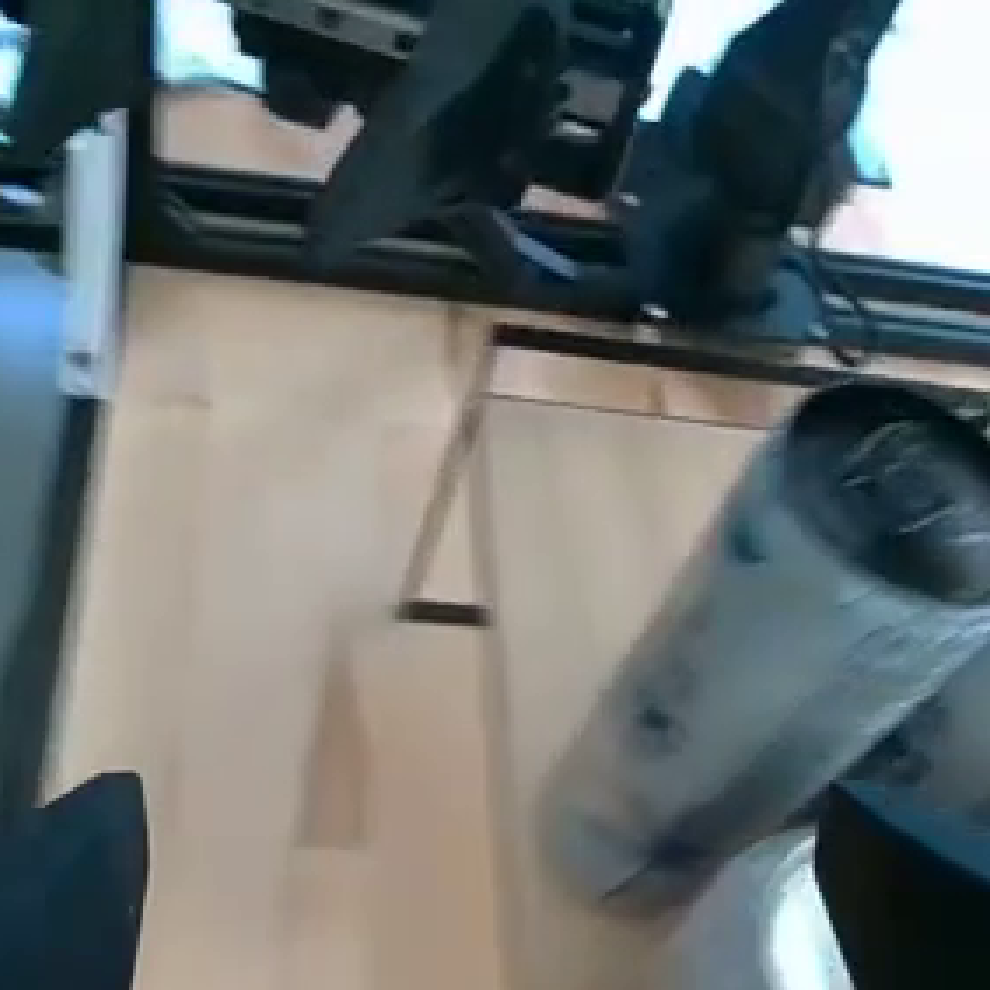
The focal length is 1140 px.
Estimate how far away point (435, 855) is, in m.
0.481
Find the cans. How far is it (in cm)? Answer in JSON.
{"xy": [802, 662], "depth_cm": 21.7}
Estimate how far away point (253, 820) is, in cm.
47.4
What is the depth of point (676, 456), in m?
0.429
